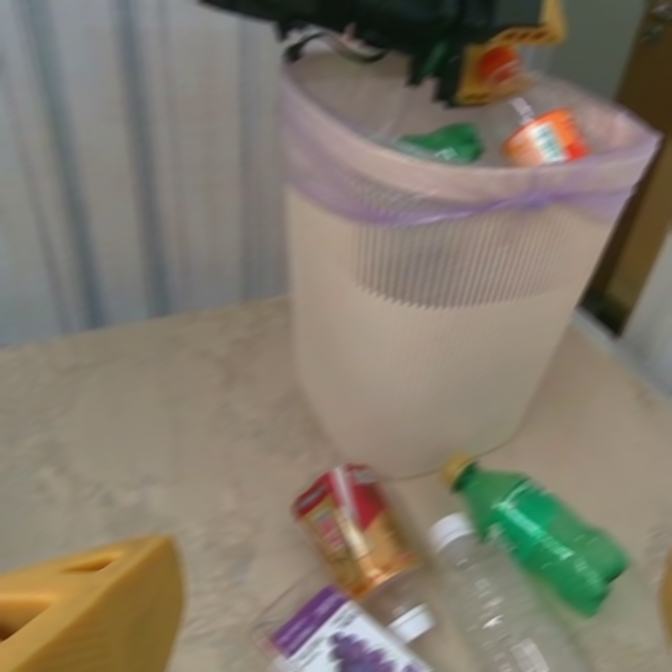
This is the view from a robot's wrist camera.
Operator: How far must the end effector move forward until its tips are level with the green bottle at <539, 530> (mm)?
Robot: 286
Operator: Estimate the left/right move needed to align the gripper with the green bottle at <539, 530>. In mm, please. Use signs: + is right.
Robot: 88
